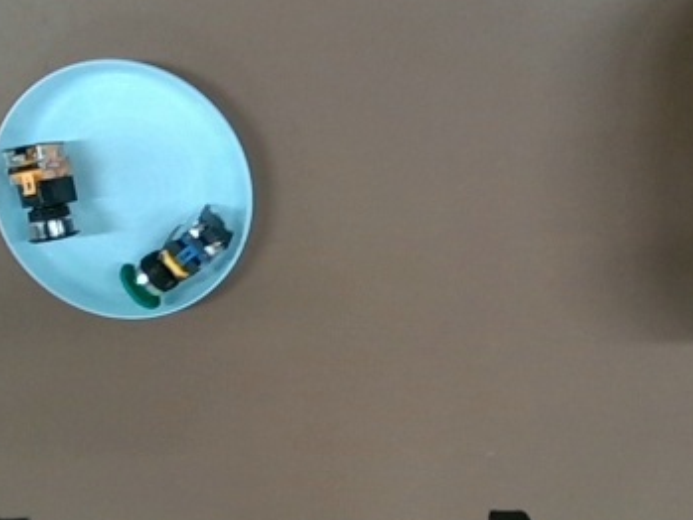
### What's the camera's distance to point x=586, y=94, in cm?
51.6 cm

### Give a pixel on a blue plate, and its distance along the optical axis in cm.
x=183, y=255, 52.3 cm

